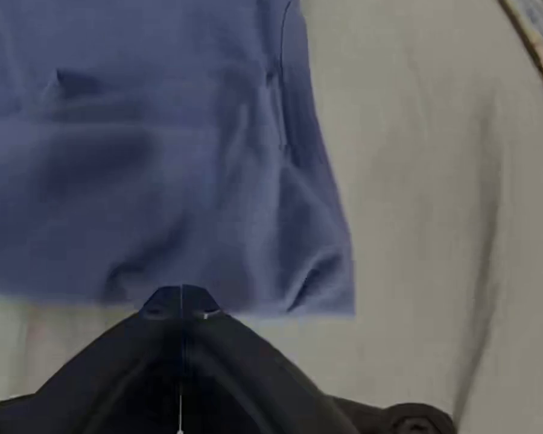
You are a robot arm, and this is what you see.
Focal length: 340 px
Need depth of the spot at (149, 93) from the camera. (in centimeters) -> about 18.2 cm
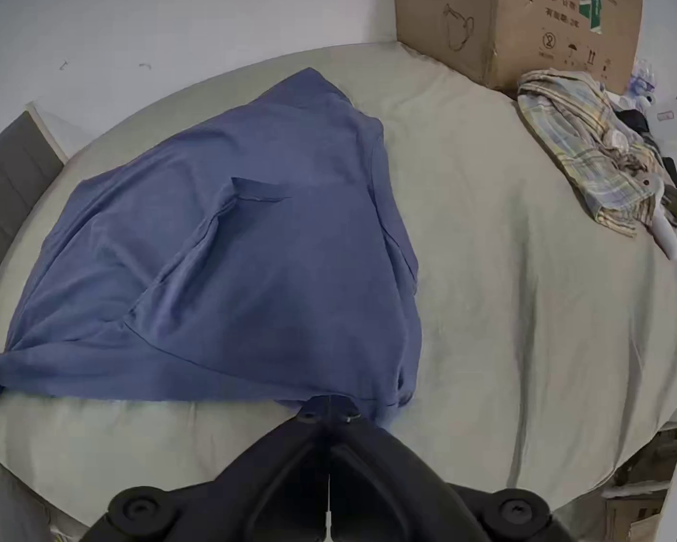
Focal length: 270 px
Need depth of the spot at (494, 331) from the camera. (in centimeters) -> about 16.8 cm
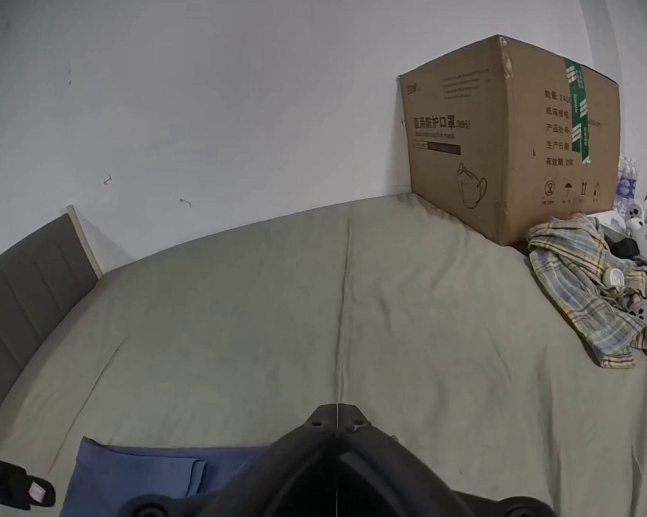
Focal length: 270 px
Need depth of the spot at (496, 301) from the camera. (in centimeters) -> about 39.1 cm
